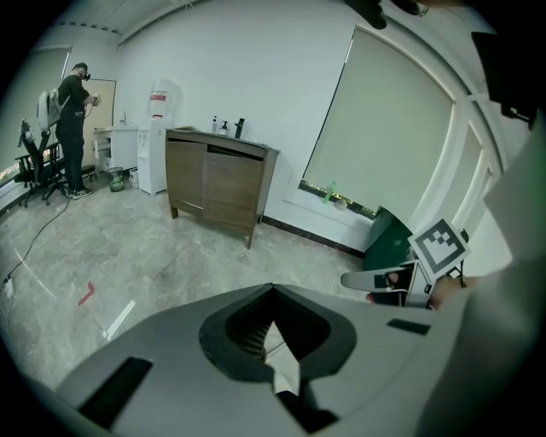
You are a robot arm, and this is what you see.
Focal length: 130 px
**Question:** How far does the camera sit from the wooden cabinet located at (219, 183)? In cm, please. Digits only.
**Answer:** 77.8

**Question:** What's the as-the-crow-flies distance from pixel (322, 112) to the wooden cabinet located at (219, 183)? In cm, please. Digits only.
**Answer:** 101.8

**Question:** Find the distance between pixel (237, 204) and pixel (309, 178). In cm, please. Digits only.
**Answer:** 84.7

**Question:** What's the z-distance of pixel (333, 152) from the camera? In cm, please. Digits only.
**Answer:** 112.5

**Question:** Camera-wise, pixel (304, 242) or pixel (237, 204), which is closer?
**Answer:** pixel (237, 204)

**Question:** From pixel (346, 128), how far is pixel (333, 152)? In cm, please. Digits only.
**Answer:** 27.6

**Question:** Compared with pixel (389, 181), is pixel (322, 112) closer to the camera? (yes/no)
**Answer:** yes

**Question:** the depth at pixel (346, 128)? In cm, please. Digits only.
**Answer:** 98.9

